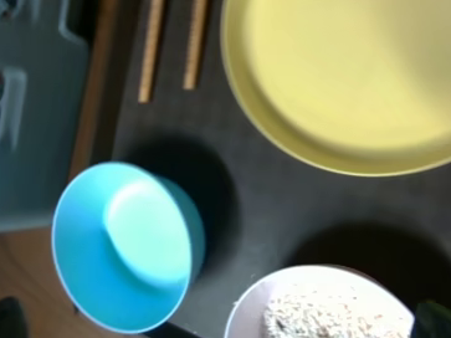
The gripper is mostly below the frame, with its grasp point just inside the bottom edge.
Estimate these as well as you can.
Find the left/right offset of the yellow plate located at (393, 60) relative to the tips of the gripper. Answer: 107 millimeters to the right
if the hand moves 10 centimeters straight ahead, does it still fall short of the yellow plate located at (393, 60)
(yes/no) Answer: Yes
